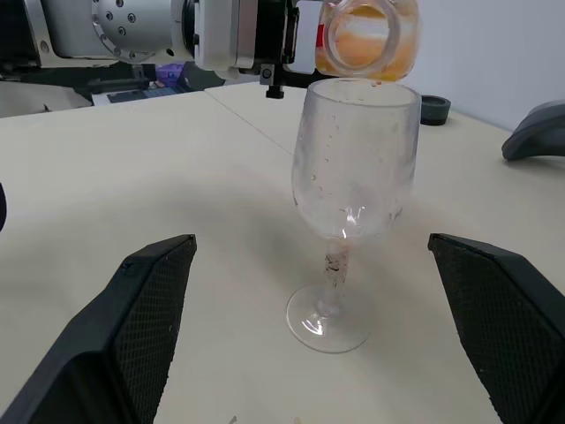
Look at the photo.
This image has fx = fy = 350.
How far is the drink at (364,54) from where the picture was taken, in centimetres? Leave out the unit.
19

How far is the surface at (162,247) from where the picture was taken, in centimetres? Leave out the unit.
9

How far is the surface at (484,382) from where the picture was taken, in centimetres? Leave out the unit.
8

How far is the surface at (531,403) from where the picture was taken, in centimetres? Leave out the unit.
6

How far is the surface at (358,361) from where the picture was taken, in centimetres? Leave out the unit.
24

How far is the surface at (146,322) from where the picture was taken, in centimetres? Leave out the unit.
7

